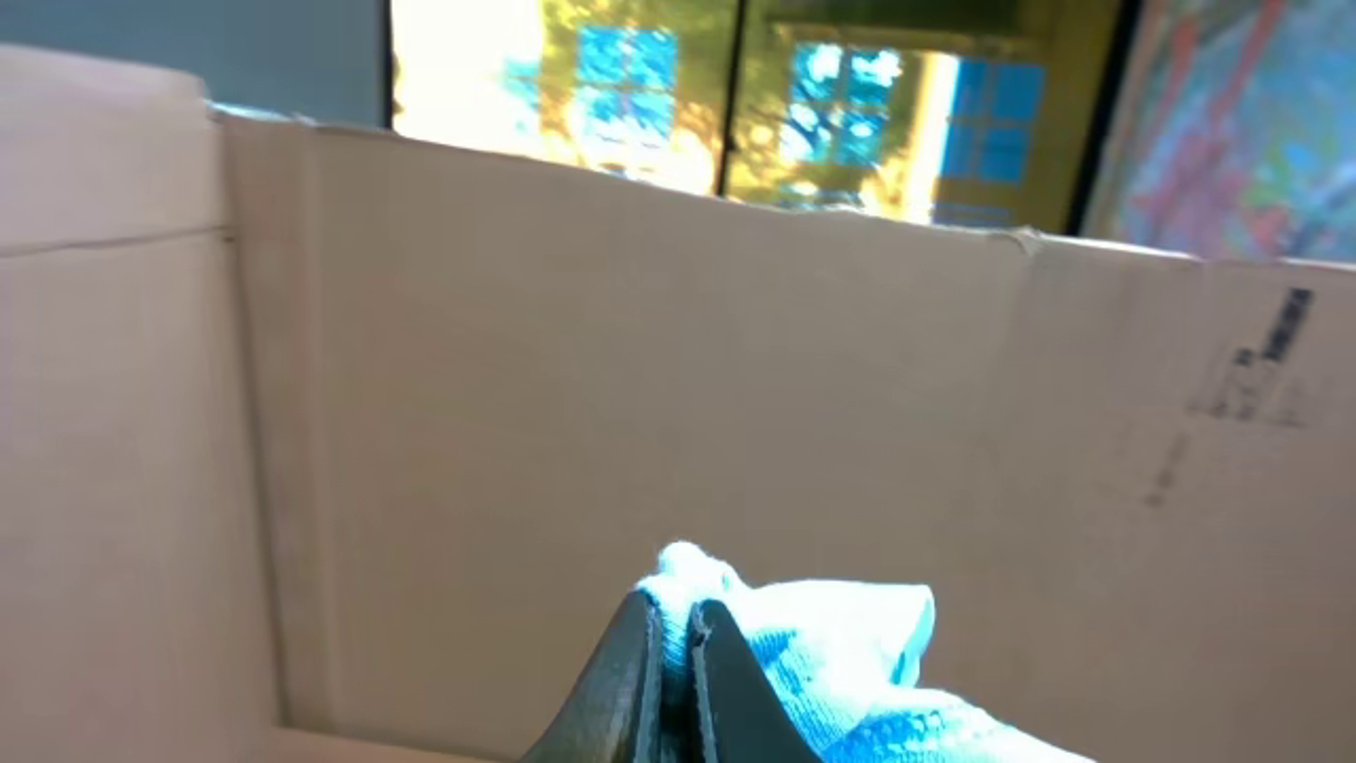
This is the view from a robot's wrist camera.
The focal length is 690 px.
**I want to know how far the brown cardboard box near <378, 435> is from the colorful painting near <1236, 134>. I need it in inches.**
77.1

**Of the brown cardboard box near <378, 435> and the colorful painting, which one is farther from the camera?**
colorful painting

